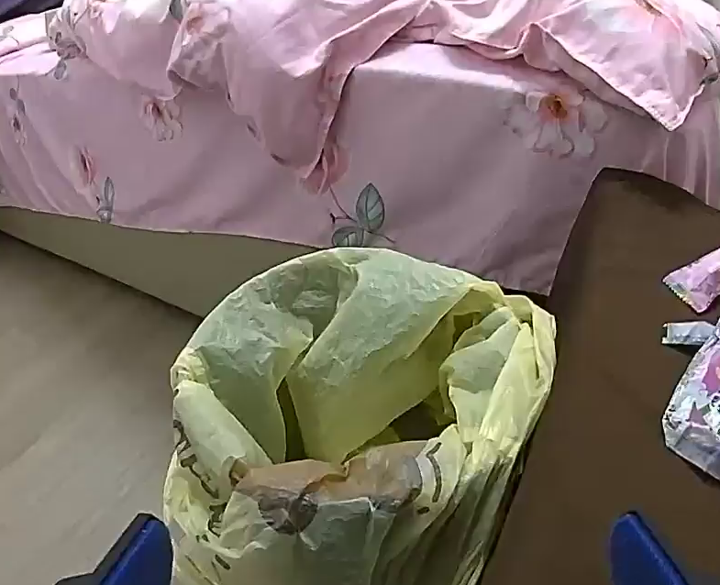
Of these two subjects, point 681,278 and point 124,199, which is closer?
point 681,278

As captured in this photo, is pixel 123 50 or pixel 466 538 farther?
pixel 123 50

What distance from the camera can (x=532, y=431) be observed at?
10.67 inches

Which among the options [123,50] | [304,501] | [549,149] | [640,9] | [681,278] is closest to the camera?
[304,501]

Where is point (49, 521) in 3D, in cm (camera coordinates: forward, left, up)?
(77.1, 52.1, -35.7)

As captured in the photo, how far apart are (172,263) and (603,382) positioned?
0.914m

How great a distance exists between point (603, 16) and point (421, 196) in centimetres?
30.6

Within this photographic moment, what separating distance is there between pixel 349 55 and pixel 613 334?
1.555 feet

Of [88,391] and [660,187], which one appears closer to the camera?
[660,187]

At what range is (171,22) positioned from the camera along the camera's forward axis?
0.651m

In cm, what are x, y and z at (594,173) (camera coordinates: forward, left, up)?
(54.5, -24.1, 13.0)

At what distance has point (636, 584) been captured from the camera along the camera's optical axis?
0.283 feet

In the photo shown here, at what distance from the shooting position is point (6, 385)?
3.343 feet

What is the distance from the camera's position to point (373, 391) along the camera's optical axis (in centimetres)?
37.0

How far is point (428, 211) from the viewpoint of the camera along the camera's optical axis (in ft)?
2.238

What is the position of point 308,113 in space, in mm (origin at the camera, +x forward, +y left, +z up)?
(652, 62, 216)

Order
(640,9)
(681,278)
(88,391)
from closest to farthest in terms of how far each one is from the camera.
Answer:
(681,278), (640,9), (88,391)

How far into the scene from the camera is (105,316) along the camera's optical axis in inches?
46.16

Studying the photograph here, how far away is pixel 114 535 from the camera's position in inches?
29.77

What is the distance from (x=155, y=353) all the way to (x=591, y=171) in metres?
0.870

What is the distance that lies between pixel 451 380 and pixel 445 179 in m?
0.363

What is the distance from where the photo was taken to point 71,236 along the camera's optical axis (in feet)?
4.035

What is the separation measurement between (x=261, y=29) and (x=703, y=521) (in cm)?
62.5
